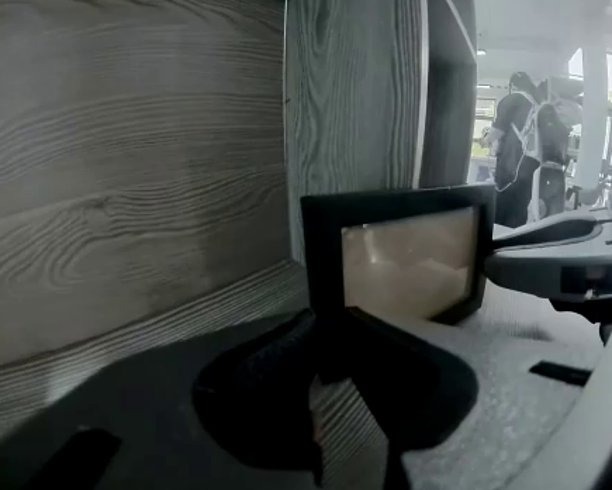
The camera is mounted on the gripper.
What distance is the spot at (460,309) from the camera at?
Approximately 14.5 centimeters

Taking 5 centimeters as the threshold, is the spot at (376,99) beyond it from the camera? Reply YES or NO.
YES

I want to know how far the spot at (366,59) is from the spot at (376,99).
Approximately 2.9 centimeters

